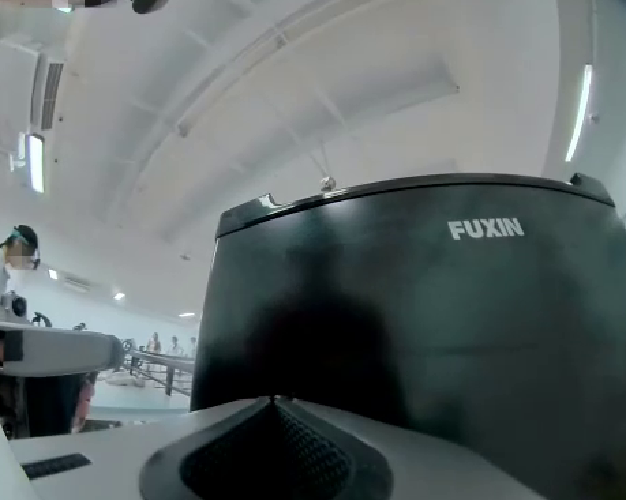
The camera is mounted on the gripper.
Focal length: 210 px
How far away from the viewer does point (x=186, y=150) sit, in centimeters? 233.0cm.
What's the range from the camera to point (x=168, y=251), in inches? 148.9in.
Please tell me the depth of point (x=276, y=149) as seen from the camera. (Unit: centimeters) 261.1cm.
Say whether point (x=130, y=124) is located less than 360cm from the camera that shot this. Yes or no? Yes.
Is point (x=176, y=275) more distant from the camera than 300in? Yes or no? No.
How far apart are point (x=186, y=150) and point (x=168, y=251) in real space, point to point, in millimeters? 2451mm.
